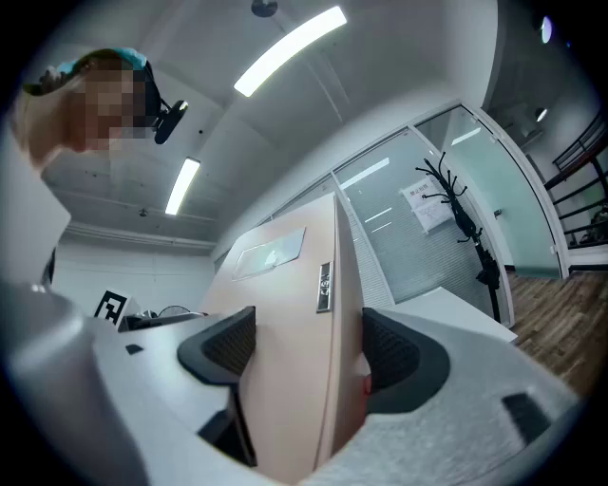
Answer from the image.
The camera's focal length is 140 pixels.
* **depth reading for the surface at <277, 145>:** 7 feet
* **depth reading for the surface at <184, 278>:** 8 feet
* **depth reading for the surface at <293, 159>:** 7 feet
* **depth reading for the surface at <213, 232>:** 10 feet
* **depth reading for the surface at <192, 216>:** 8 feet
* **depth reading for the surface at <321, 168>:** 6 feet
